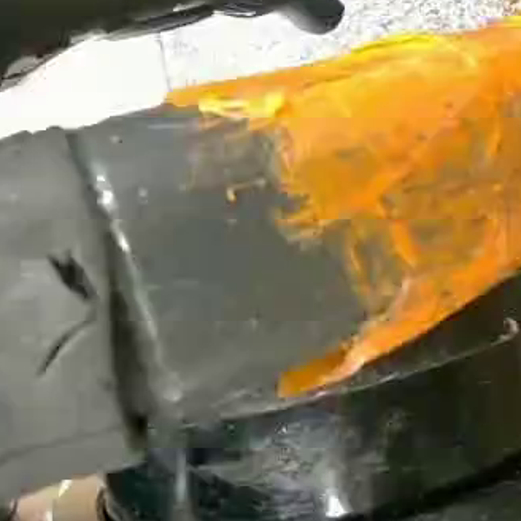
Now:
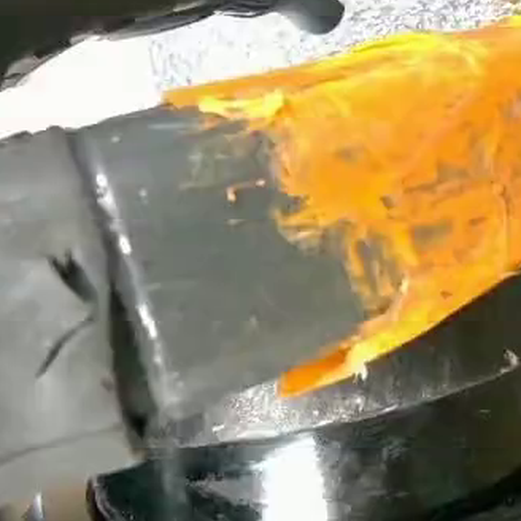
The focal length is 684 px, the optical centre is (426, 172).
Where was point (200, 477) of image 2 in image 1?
[202, 461]
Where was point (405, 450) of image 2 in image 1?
[407, 423]
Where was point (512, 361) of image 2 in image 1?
[513, 328]
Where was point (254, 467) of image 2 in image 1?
[255, 446]
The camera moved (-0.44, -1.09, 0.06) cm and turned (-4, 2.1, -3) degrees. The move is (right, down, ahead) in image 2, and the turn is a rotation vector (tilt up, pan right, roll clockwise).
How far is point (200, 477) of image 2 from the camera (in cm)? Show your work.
Match in image 1: (202, 461)
Lens distortion: small
With the camera's turn undone = (202, 461) rotated by (4, -2.1, 3) degrees = (167, 397)
Shift in y = 397 - 477 = -80 px
Pixels from centre = 397 - 172 = 225 px
Depth = (focal length * move down - pixels from centre * move ahead) / shift = (684 * (-1.09) - 225 * 0.06) / (-80) = (-745.56 - 13.5) / (-80) = -759.06 / (-80) = 9.5 cm
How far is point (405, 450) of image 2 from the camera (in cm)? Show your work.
Match in image 1: (407, 423)
Lens distortion: small
With the camera's turn undone = (407, 423) rotated by (4, -2.1, 3) degrees = (371, 369)
Shift in y = 369 - 450 = -81 px
Pixels from centre = 369 - 172 = 197 px
Depth = (focal length * move down - pixels from centre * move ahead) / shift = (684 * (-1.09) - 197 * 0.06) / (-81) = (-745.56 - 11.82) / (-81) = -757.38 / (-81) = 9.4 cm
